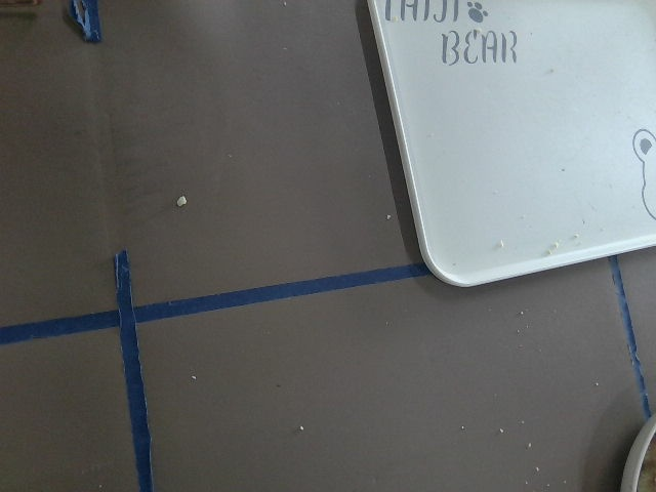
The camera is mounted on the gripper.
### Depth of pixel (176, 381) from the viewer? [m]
0.291 m

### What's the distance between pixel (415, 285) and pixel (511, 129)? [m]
0.164 m

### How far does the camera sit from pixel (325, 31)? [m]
0.360 m

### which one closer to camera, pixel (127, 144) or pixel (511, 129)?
pixel (127, 144)

